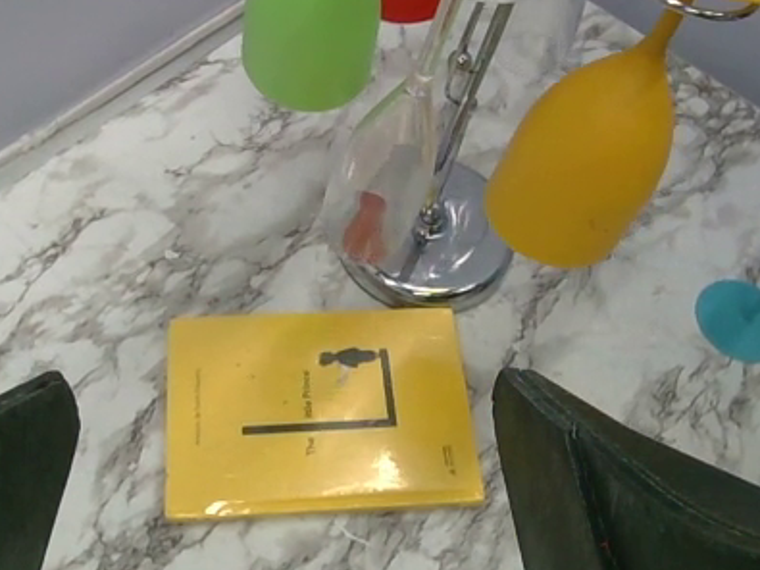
How much left-right adjustment before the fingers are lined up with the yellow booklet at (328, 409)? In inches, please.
right: 0.6 inches
What forward advance puts the fingertips level with the yellow booklet at (328, 409)?
[a] 5.1 inches [b] 7.9 inches [c] 18.2 inches [d] 12.0 inches
[b] 7.9 inches
